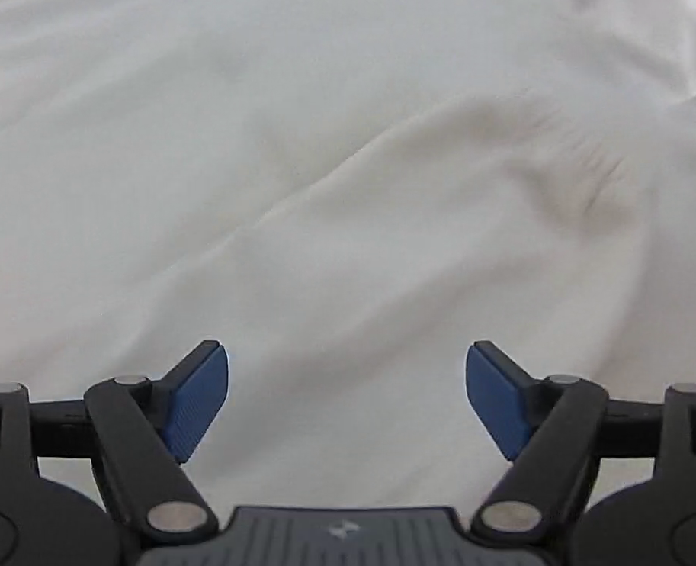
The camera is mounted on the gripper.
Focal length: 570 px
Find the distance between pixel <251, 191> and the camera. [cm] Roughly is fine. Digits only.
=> 29
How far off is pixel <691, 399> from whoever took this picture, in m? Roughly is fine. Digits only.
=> 0.09
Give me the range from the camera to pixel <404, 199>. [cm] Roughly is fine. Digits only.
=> 29
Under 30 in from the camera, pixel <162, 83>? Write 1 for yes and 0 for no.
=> 1
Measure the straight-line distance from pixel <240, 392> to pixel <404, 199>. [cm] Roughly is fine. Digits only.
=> 13
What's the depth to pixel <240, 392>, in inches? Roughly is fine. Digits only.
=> 10
